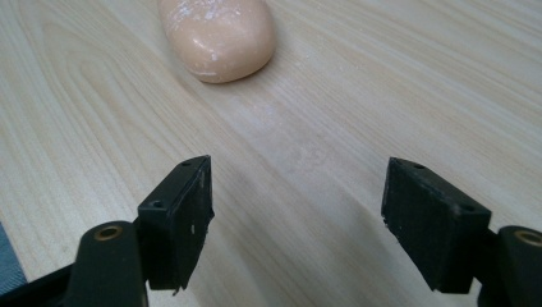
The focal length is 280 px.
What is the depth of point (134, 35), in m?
0.173
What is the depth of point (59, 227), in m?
0.123
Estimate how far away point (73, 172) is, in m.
0.135
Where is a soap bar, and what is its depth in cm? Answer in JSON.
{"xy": [219, 30], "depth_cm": 13.4}
